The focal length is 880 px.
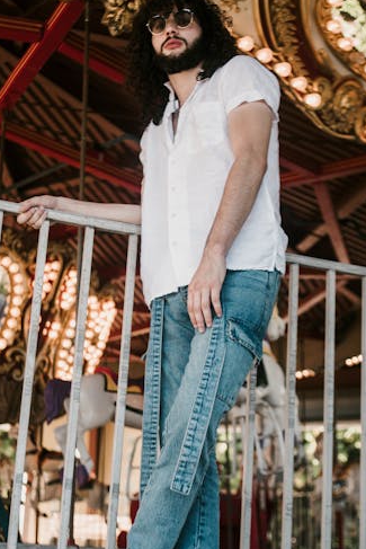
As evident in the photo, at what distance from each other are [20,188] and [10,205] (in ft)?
24.8

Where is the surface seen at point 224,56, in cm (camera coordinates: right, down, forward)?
(11, -56, 230)

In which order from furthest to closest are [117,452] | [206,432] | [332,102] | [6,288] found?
[6,288] → [332,102] → [117,452] → [206,432]

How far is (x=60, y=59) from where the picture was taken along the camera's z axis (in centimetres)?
741

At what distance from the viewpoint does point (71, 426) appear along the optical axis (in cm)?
229

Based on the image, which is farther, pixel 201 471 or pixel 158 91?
pixel 158 91

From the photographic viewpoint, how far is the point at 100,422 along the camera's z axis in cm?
628

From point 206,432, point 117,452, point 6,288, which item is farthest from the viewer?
point 6,288

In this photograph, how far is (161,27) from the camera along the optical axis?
2335 mm

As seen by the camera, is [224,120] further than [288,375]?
No

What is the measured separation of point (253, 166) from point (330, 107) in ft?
6.52

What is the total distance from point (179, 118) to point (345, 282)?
387 inches

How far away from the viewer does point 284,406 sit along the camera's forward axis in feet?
21.8

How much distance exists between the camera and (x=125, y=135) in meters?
7.16

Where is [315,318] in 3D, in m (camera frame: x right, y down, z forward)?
(2.04, 0.68, 13.62)

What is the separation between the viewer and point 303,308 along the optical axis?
35.1ft

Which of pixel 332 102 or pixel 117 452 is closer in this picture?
pixel 117 452

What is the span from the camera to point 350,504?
1141 cm

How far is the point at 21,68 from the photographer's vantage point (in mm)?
5404

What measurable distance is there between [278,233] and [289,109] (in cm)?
523

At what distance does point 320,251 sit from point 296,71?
7005mm

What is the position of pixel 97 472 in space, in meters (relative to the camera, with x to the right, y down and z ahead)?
(-1.73, 4.00, 17.75)

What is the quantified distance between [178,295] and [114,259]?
9558 millimetres
